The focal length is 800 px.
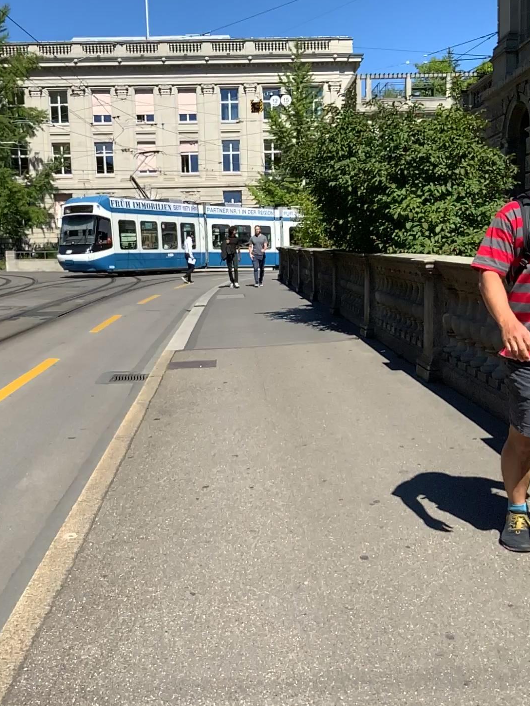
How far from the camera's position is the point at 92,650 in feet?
8.54

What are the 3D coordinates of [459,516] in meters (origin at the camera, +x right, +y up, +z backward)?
(0.91, -0.77, -3.74)

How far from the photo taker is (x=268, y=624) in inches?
108

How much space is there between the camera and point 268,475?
446cm

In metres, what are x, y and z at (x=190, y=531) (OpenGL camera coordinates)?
(-0.34, -0.82, -3.64)

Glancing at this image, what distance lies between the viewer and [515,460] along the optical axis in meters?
3.73

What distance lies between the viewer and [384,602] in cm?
287

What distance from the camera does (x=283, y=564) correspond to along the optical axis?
3.24 metres

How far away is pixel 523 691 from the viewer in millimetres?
2285

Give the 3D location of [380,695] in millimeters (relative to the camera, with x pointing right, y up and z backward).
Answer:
(336, -996, -2297)

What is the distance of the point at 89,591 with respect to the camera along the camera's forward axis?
3068mm

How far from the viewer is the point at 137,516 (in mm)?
3842

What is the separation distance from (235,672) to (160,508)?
5.16 feet
